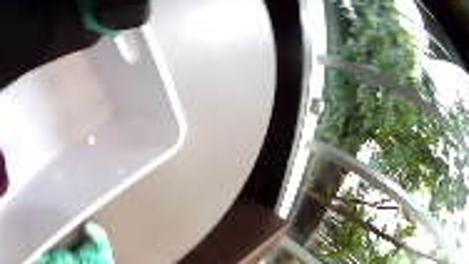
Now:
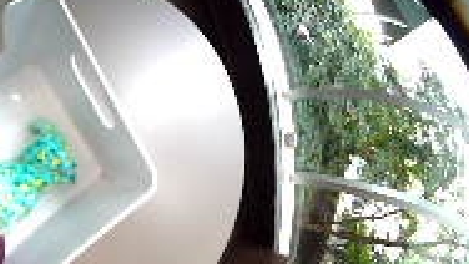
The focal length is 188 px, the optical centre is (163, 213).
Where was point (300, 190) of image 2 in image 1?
[313, 157]
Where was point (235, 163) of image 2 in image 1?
[261, 118]
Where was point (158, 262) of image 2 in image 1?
[164, 212]
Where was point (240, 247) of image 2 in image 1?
[241, 201]
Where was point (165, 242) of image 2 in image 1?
[175, 193]
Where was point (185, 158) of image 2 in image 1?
[210, 104]
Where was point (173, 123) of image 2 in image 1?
[203, 62]
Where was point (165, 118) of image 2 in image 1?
[195, 55]
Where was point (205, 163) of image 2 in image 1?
[230, 113]
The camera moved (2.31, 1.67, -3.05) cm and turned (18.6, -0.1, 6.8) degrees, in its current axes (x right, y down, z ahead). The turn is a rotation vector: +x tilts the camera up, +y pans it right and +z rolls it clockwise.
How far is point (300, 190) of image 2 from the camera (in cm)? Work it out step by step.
In image 1: (313, 157)
Lens distortion: too large to triangulate
Depth ≈ 139.0 cm
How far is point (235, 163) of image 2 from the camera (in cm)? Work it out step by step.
In image 1: (261, 118)
Lens distortion: too large to triangulate
Depth ≈ 50.4 cm
